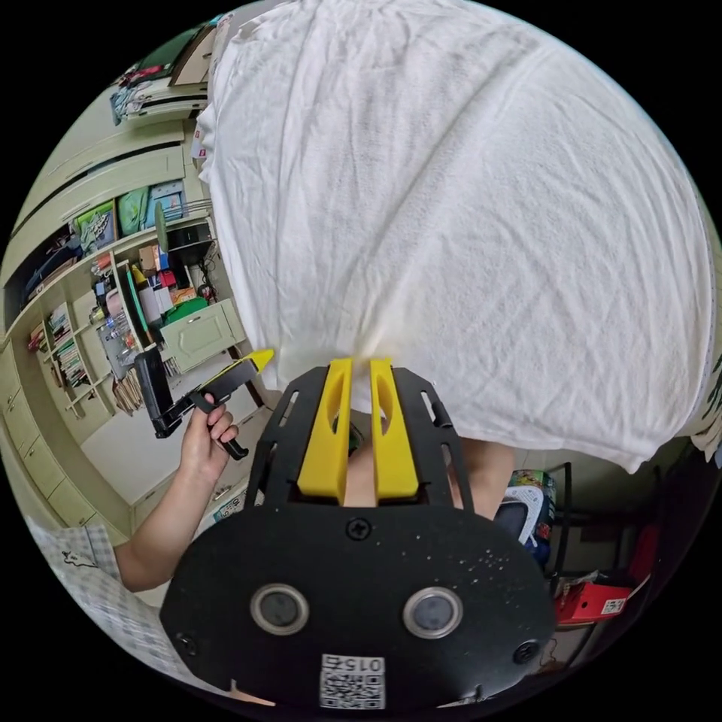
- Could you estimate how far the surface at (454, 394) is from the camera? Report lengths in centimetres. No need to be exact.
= 18
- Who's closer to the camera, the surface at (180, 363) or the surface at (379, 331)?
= surface at (379, 331)
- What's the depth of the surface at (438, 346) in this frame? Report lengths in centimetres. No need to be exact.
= 16
